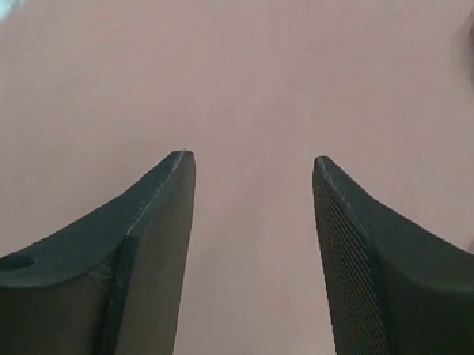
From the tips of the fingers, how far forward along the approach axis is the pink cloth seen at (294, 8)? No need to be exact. Something like 13 centimeters.
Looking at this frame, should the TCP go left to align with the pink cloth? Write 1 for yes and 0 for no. 0
